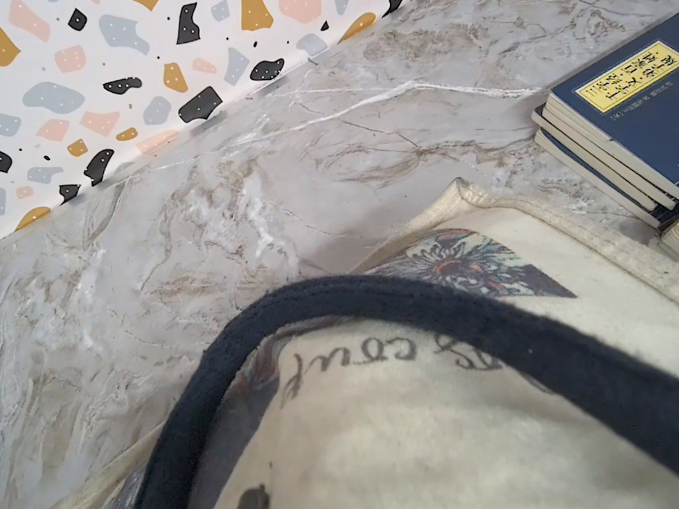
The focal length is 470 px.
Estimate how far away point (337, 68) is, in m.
0.580
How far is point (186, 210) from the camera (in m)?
0.521
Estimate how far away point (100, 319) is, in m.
0.474
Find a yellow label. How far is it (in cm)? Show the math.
Pixel: (636, 73)
Endpoints: (589, 102), (674, 50)
Span in pixels = √((674 − 589)² + (102 − 50)²) = 100 px
Physical span ≈ 8.6 cm
Depth = focal length × physical span ÷ span in pixels = 470 × 8.6 ÷ 100 = 40.4 cm
